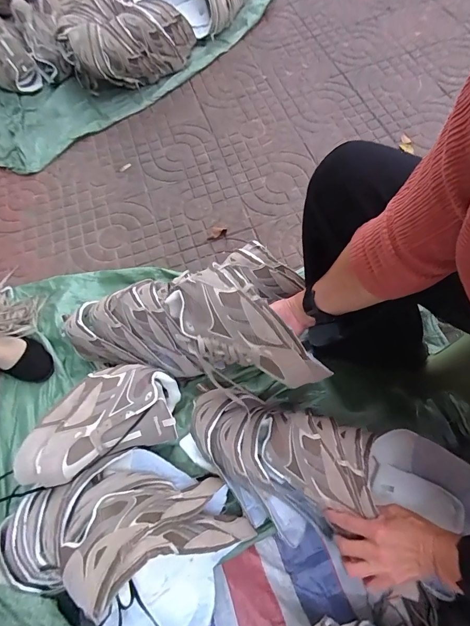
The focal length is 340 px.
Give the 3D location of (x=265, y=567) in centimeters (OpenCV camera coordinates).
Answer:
(5.7, 45.1, 61.0)

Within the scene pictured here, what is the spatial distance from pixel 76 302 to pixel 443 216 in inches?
32.30

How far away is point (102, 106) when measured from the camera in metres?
1.206

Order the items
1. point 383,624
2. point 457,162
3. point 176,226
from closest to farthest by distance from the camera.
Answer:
point 457,162 → point 383,624 → point 176,226

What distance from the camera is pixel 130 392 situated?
2.108 ft

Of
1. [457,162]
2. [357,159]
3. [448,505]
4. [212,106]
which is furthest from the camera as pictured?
[212,106]

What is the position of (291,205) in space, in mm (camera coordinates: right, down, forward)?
(162, -300, 941)

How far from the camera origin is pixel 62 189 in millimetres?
1082

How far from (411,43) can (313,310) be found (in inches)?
46.52

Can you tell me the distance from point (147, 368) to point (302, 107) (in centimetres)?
95.9

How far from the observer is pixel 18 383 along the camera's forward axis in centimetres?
82.7

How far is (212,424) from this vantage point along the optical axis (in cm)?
58.4

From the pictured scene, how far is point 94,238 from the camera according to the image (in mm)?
989

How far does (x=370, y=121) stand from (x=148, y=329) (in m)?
0.913

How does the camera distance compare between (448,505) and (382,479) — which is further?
(382,479)

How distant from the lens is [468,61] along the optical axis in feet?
3.314

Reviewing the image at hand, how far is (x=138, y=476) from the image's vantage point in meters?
0.604

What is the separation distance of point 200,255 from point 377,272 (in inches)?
24.06

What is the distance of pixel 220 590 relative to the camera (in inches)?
24.10

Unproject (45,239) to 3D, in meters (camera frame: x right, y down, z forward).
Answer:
(-0.518, -0.204, 1.008)

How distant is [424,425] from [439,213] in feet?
1.744

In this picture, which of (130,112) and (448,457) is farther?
(130,112)

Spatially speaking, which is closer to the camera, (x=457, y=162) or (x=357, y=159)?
(x=457, y=162)
